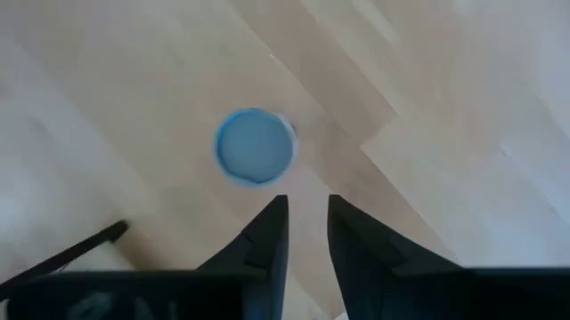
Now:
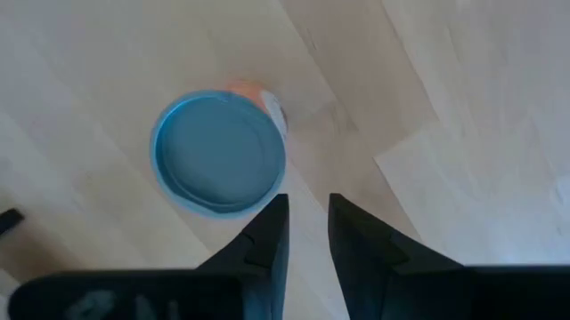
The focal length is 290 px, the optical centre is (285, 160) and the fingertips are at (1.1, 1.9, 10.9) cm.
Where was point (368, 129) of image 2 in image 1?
[350, 127]
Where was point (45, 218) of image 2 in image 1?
[142, 225]
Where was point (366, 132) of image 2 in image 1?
[349, 128]
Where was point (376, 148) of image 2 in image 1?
[358, 139]
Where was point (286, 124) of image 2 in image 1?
[295, 132]
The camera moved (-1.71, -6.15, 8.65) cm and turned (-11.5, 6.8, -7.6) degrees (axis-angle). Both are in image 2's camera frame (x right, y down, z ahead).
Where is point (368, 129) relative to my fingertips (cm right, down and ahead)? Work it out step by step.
In image 1: (350, 127)
Lens distortion: small
Without the rotation = (350, 127) rotated by (11.5, -6.8, 7.6) degrees = (324, 74)
Shift in y = 74 − 129 = -55 px
Pixels from centre = 74 − 160 = -86 px
Depth = (focal length × move down − pixels from centre × move ahead) / shift = (290 × (-6.15) − (-86) × 8.65) / (-55) = (-1783.5 − (-743.9)) / (-55) = -1039.6 / (-55) = 18.9 cm
Right of the camera = (x − centre x) × depth / focal length = (368 − 285) × 18.9 / 290 = 5.4 cm
Down from the camera = (y − centre y) × depth / focal length = (129 − 160) × 18.9 / 290 = -2.0 cm
Offset = (right, down, depth) − fingertips = (5.4, -2.0, 18.9) − (1.1, 1.9, 10.9) = (4.3, -3.9, 8.0) cm
Between the fingers? no
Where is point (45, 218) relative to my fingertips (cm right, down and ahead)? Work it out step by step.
In image 1: (142, 225)
Lens distortion: small
Without the rotation = (142, 225) rotated by (11.5, -6.8, 7.6) degrees = (96, 146)
Shift in y = 146 − 218 = -72 px
Pixels from centre = 146 − 160 = -14 px
Depth = (focal length × move down − pixels from centre × move ahead) / shift = (290 × (-6.15) − (-14) × 8.65) / (-72) = (-1783.5 − (-121.1)) / (-72) = -1662.4 / (-72) = 23.1 cm
Right of the camera ≈ -19.4 cm
Down from the camera ≈ 4.7 cm
Offset = (right, down, depth) − fingertips = (-19.4, 4.7, 23.1) − (1.1, 1.9, 10.9) = (-20.5, 2.8, 12.2) cm
Between the fingers? no
